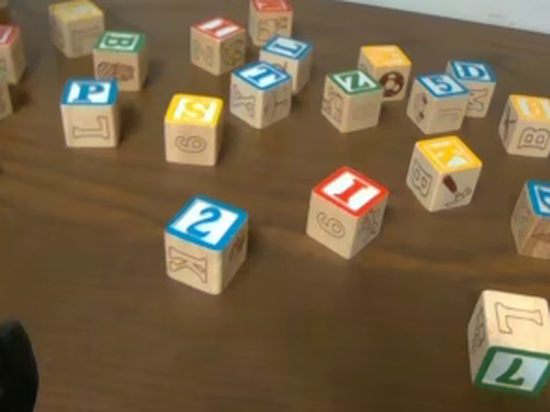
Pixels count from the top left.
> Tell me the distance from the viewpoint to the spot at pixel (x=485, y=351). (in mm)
250 millimeters
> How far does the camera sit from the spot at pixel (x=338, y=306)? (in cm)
29.5 centimeters
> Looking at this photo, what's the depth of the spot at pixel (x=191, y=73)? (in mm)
451 millimeters
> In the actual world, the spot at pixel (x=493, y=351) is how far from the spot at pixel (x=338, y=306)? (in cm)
7.6 centimeters
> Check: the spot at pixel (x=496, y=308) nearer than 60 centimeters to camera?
Yes
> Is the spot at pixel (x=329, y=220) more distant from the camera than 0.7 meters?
No
